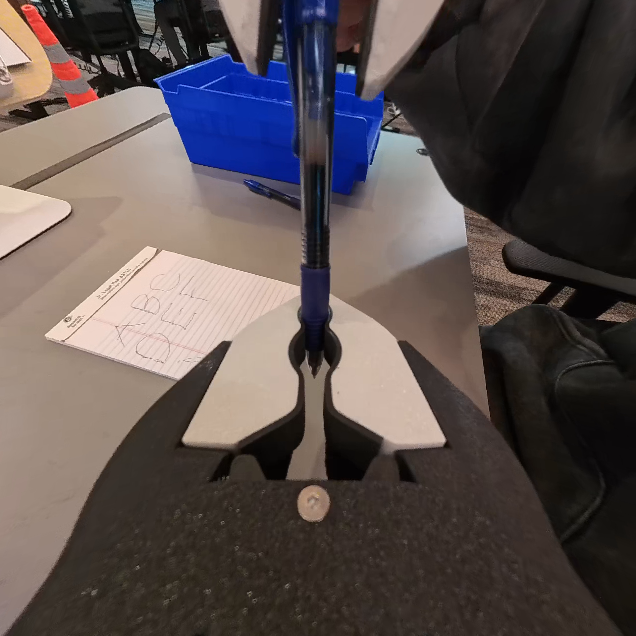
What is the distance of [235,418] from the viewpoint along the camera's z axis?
2.70 inches

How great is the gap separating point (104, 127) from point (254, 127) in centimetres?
34.2

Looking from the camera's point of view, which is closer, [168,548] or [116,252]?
[168,548]

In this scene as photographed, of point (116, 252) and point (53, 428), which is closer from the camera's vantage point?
point (53, 428)

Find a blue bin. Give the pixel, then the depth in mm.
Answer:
(240, 117), 351 mm

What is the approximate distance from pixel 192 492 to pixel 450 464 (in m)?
0.054

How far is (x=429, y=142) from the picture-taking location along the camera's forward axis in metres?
0.234

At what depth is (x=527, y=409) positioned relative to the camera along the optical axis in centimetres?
28.9

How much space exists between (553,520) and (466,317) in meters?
0.198

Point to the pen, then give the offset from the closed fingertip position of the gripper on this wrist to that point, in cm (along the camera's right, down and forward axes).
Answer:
(314,192), offset (0.0, -2.8, -6.2)

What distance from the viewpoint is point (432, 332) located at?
26.0 cm

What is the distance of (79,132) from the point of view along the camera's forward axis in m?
0.465

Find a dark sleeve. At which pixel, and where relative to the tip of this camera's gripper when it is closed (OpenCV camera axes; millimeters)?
[537, 113], offset (164, -142, 55)

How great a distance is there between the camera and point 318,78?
6.7 cm

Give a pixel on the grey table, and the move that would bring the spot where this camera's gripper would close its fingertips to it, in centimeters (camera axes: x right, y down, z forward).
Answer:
(396, 220), offset (11.1, -12.7, 23.1)

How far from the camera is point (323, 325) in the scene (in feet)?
0.354

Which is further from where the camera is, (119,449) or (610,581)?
(610,581)

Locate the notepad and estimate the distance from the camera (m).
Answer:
(165, 309), 0.248 m

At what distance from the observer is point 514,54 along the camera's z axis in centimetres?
17.9

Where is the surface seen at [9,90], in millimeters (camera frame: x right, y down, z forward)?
(-269, -199, 233)

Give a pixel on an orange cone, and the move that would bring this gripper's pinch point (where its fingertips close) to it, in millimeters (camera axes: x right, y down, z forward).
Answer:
(58, 58), offset (-1195, -1187, 1088)

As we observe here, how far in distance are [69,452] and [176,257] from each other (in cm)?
19.4

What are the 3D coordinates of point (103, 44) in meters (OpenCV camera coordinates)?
(-1.654, -2.111, 2.058)
